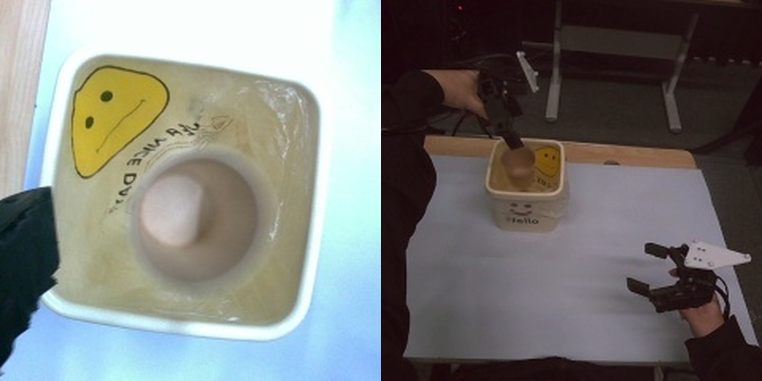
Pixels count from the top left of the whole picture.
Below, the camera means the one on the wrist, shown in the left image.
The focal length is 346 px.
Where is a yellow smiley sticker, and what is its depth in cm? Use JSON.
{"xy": [111, 111], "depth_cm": 23.6}
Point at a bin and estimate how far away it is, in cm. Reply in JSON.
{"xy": [311, 197], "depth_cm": 19.5}
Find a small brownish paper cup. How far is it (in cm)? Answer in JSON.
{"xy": [197, 218], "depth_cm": 32.8}
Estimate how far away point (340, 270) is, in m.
0.338
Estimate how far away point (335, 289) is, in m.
0.337
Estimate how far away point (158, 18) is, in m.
0.345
